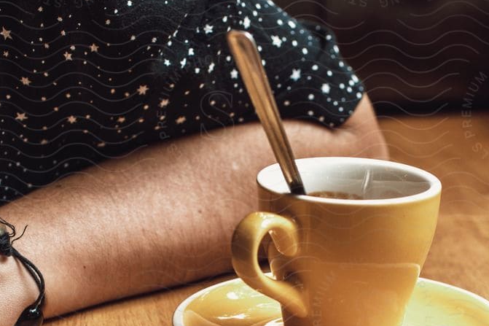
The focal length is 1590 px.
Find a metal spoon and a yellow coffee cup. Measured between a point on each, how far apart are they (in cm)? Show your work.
Metal spoon: at (264, 104), depth ≈ 63.1 cm
Yellow coffee cup: at (340, 252), depth ≈ 62.2 cm
Offset in the image plane ≈ 6.7 cm
Depth offset = 63.1 - 62.2 = 0.9 cm
Total distance = sqrt(offset in the image plane^2 + depth offset^2) = sqrt(6.7^2 + 0.9^2) = 6.8 cm
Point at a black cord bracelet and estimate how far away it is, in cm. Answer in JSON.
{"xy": [6, 248], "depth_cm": 71.1}
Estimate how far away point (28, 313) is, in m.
0.711
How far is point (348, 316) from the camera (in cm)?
64.0
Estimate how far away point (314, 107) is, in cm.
81.0
